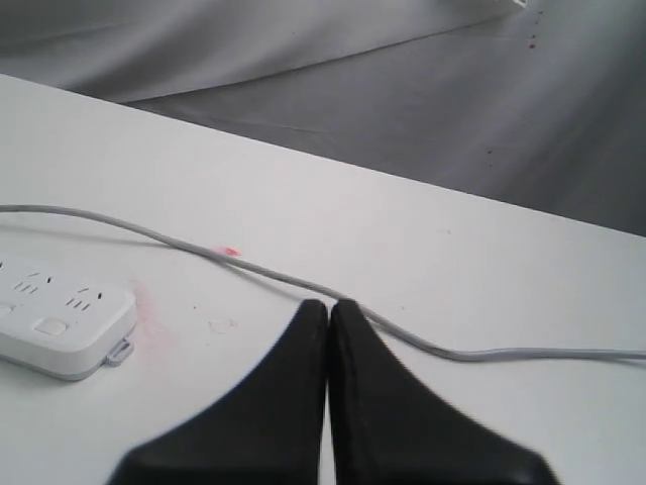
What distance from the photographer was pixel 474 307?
1.517ft

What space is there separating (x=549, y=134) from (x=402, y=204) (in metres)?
0.679

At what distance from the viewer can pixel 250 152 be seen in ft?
2.362

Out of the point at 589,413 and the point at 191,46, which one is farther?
the point at 191,46

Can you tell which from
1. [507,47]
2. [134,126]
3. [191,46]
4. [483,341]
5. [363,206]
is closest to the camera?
[483,341]

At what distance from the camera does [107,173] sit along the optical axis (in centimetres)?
58.2

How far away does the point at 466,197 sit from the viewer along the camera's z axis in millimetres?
691

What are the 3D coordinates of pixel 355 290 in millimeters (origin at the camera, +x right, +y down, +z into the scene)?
(31, 63, 456)

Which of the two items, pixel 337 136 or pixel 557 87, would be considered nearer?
pixel 557 87

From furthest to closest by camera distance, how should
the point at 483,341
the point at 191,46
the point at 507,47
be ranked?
the point at 191,46 → the point at 507,47 → the point at 483,341

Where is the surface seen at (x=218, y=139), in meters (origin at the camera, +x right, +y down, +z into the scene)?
(-0.154, -0.122, 0.740)

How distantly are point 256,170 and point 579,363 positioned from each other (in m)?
0.432

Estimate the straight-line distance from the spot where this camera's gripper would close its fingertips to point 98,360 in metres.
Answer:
0.257

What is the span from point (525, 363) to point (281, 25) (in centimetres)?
97.4

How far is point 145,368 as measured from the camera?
337 mm

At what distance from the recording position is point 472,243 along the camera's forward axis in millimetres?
575

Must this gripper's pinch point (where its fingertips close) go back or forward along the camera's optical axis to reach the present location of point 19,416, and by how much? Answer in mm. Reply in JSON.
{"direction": "forward", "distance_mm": 170}

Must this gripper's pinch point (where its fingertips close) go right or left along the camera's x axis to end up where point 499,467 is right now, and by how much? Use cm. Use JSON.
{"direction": "right", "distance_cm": 1.7}

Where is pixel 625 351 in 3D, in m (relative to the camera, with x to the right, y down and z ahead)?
(0.262, 0.112, 0.435)

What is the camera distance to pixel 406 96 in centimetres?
118.0

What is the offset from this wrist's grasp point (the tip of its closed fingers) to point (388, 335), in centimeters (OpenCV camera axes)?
(5.2, 6.0, 28.8)

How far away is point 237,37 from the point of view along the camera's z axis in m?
1.188

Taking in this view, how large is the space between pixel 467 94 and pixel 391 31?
226mm

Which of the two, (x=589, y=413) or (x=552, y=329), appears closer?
(x=589, y=413)

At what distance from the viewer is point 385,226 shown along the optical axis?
0.576 meters

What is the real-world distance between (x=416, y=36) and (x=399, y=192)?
0.593m

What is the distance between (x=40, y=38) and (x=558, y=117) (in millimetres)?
1286
